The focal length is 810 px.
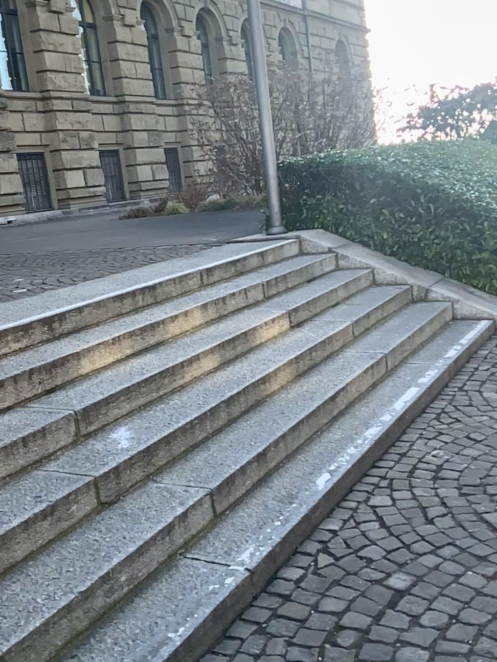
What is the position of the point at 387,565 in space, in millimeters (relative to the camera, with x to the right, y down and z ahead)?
(527, 886, 3102)

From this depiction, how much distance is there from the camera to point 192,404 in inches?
161

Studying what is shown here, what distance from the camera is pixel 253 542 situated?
3157 mm

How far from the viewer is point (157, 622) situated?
106 inches

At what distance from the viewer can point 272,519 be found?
3353mm

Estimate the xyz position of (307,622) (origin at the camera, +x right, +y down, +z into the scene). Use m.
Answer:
(0.20, 0.98, 2.77)

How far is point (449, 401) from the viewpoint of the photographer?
4855mm

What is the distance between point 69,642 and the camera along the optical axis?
102 inches

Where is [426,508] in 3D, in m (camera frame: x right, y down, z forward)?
(0.77, 0.77, 3.54)

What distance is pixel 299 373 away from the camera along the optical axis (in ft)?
16.0

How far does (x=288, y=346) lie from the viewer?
484cm

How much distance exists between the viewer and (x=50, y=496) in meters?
3.12
